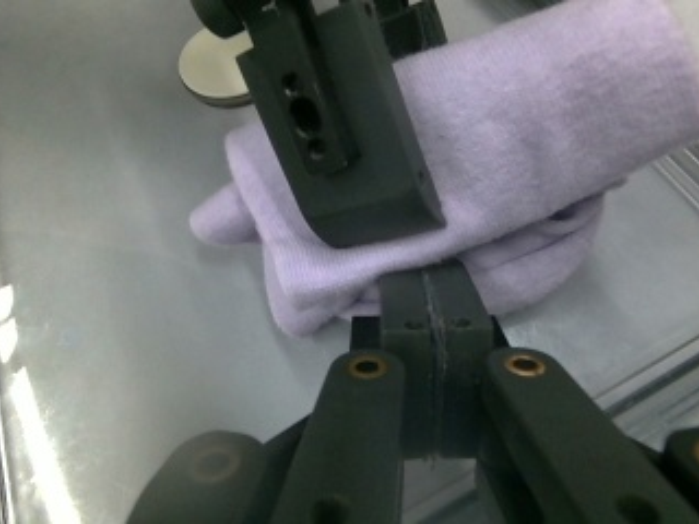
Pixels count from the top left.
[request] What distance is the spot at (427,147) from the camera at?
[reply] 8.2 cm.
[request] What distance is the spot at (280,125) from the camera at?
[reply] 7.6 cm.
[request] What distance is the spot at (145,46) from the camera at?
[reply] 16.8 cm.
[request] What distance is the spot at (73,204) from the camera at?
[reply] 14.2 cm.
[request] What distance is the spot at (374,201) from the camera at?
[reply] 7.8 cm.
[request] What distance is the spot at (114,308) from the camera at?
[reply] 12.5 cm.
